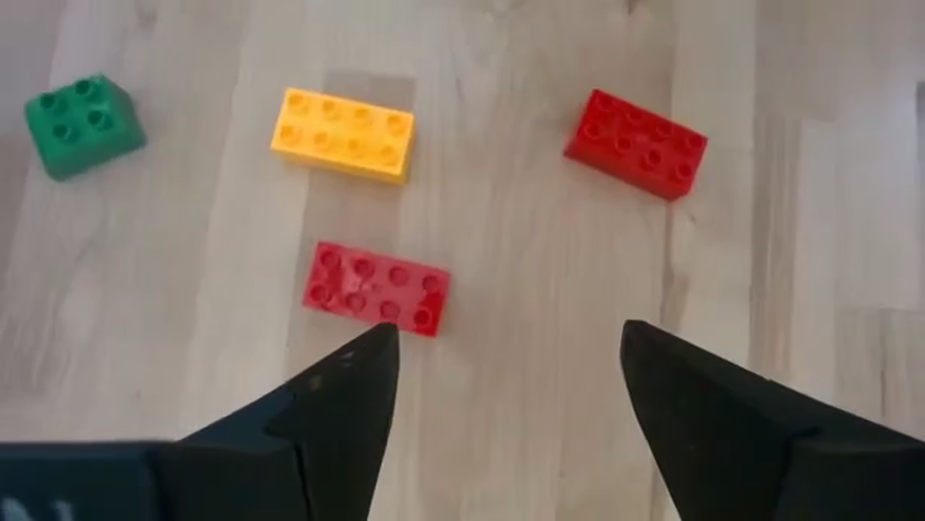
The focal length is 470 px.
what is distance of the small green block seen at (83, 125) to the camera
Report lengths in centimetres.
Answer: 21.9
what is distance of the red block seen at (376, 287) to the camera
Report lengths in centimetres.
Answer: 21.8
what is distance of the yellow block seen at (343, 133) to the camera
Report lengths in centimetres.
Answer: 22.3
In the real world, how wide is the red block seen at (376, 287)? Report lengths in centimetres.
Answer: 3.1
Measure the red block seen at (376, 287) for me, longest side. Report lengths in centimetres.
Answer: 6.4
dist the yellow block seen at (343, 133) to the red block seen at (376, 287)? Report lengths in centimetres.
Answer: 7.5
